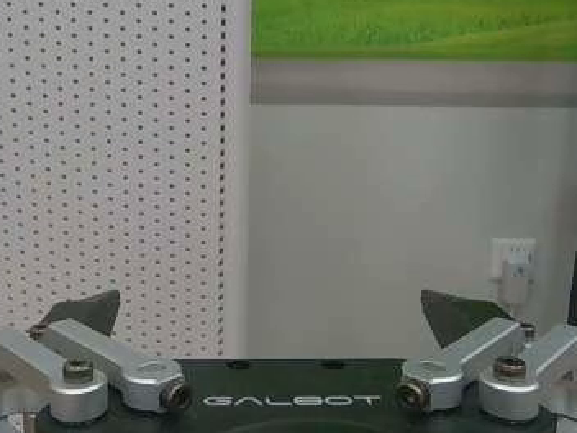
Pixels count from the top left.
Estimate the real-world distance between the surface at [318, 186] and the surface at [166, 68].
Estimated: 62.1cm.
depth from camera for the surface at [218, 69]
Maybe 66.3cm.
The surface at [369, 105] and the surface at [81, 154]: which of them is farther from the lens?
The surface at [369, 105].
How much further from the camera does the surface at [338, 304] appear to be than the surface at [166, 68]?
Roughly 65.9cm.
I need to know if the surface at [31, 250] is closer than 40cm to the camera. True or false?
false
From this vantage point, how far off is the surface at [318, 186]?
Maybe 124.3cm.
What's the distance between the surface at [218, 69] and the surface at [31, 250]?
Approximately 29.2cm.
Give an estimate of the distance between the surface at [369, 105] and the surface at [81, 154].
Around 65.5cm, point to point.
